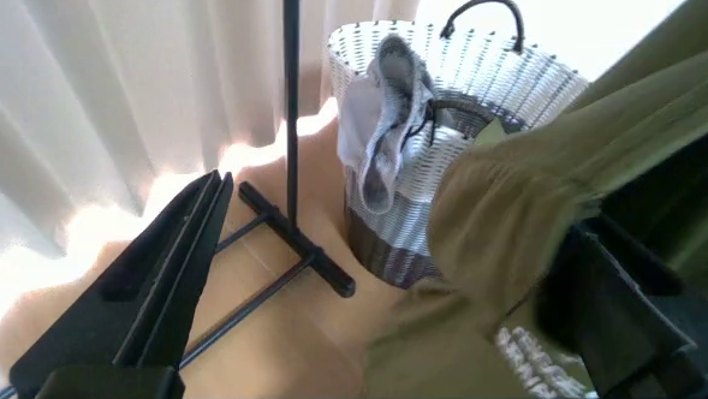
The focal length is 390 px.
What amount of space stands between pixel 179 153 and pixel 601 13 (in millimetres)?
1059

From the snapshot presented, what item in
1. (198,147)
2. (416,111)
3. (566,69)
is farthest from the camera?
(198,147)

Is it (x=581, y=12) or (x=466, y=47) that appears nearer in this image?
(x=466, y=47)

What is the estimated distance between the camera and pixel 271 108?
994 millimetres

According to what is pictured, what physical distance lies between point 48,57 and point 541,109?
2.810ft

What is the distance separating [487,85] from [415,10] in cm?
50.8

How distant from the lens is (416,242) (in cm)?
72.2

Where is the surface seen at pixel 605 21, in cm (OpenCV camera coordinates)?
(61.1, -43.5, 95.3)

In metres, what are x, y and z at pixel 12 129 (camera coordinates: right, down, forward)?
(-0.538, -0.111, 0.591)

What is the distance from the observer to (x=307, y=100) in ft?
3.533

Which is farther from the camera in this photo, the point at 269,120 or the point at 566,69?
the point at 269,120

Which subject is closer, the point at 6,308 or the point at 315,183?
the point at 6,308

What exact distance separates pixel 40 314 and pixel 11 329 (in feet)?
0.156

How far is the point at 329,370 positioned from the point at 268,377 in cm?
11.8

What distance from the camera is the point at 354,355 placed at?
0.786 m

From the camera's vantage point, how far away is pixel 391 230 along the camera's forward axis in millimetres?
727

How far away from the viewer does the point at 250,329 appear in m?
0.784

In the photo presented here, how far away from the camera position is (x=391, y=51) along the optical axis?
1.503 feet

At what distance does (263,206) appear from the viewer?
93.6 centimetres

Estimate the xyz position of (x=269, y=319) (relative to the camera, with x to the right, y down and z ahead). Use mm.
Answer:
(-175, 249, 803)

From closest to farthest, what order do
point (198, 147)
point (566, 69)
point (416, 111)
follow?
point (416, 111) → point (566, 69) → point (198, 147)

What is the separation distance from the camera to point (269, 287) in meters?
0.833

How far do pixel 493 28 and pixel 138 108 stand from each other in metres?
0.682
